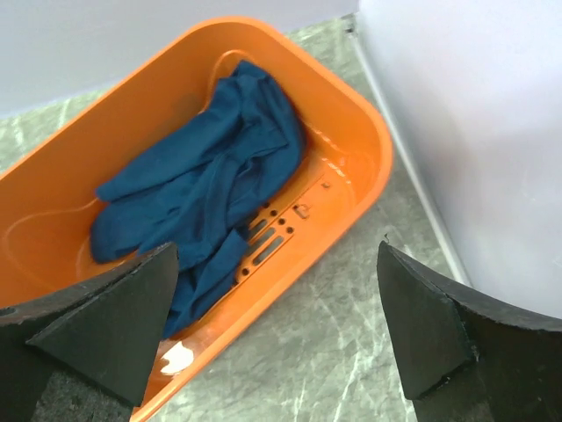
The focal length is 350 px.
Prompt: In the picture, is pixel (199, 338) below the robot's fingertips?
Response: Yes.

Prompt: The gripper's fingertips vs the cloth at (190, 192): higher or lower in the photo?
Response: Lower.

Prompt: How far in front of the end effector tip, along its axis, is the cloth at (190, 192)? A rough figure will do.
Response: 19 cm.

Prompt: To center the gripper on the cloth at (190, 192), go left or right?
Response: Left.

